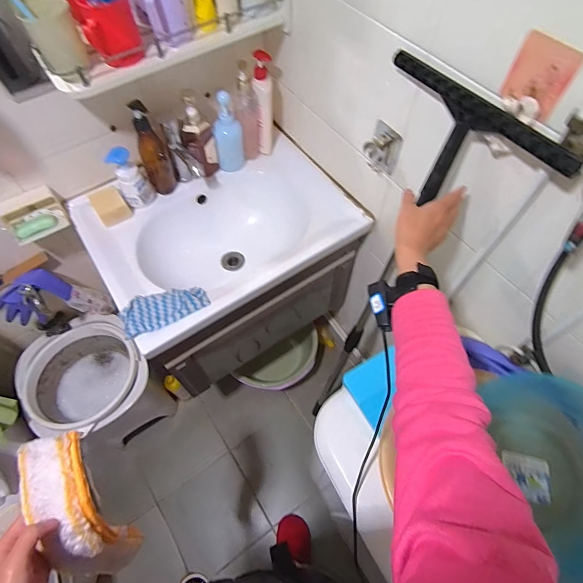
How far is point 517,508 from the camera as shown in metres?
0.267

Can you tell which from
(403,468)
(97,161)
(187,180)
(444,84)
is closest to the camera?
(403,468)

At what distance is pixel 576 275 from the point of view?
55.0cm

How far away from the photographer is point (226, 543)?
4.297 feet

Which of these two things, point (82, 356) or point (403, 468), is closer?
point (403, 468)

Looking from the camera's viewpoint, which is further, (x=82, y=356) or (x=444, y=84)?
(x=82, y=356)

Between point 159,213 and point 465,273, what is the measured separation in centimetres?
75.8

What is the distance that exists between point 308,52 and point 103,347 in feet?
3.545

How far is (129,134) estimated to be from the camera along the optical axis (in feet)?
2.988

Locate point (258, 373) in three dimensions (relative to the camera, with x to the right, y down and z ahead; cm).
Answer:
(-13.6, 34.4, 154.7)

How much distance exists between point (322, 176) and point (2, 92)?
70.9cm

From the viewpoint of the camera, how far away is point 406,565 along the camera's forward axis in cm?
25.3

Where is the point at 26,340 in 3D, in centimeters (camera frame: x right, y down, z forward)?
(-84.4, 15.6, 117.9)

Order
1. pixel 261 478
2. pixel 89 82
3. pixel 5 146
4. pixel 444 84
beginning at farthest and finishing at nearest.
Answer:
1. pixel 261 478
2. pixel 5 146
3. pixel 89 82
4. pixel 444 84

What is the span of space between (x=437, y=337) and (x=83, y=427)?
3.291ft

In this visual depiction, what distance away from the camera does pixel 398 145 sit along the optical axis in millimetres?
736

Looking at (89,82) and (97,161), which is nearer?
(89,82)

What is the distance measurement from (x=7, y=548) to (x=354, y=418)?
1.782 feet

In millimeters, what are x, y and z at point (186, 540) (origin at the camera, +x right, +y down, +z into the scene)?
(-374, 885, 1319)

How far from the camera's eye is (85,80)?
0.675 meters

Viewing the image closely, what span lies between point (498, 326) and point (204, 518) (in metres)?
1.224

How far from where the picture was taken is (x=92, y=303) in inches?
43.42

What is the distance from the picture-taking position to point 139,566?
1.261 metres
